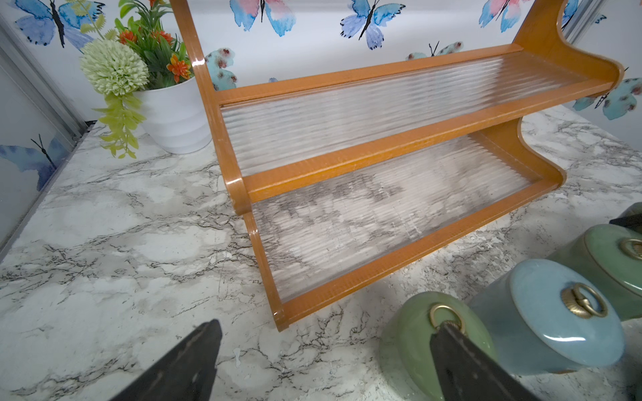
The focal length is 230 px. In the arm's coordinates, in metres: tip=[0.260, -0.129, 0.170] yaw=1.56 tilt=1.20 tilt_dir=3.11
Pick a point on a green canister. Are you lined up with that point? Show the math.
Green canister: pixel (431, 308)
Where the gripper would land, going straight down: (313, 380)
Gap right in the image ≈ 0.091 m
Gap up in the image ≈ 0.036 m
Image right, in the arm's axes = (cos(yaw), sin(yaw)) = (cos(1.56), sin(1.56)) = (0.011, 1.000)
Image up, in the arm's axes = (-sin(yaw), cos(yaw)) = (-1.000, 0.011)
Move = gap right * image right + gap up * image up = 0.091 * (0.011, 1.000) + 0.036 * (-1.000, 0.011) = (-0.035, 0.091) m
New position = tip + move = (0.260, -0.129) + (-0.035, 0.091) = (0.225, -0.038) m
Distance to move = sqrt((-0.035)^2 + 0.091^2) = 0.097 m
Lined up (within 0.02 m)? 0.097 >= 0.02, so no
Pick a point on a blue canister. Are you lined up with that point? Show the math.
Blue canister: pixel (551, 320)
Where the gripper would land, going straight down: (313, 380)
Gap right in the image ≈ 0.178 m
Gap up in the image ≈ 0.027 m
Image right, in the arm's axes = (cos(yaw), sin(yaw)) = (cos(1.56), sin(1.56)) = (0.011, 1.000)
Image up, in the arm's axes = (-sin(yaw), cos(yaw)) = (-1.000, 0.011)
Move = gap right * image right + gap up * image up = 0.178 * (0.011, 1.000) + 0.027 * (-1.000, 0.011) = (-0.025, 0.178) m
New position = tip + move = (0.260, -0.129) + (-0.025, 0.178) = (0.235, 0.049) m
Distance to move = sqrt((-0.025)^2 + 0.178^2) = 0.180 m
Lined up (within 0.02 m)? 0.180 >= 0.02, so no
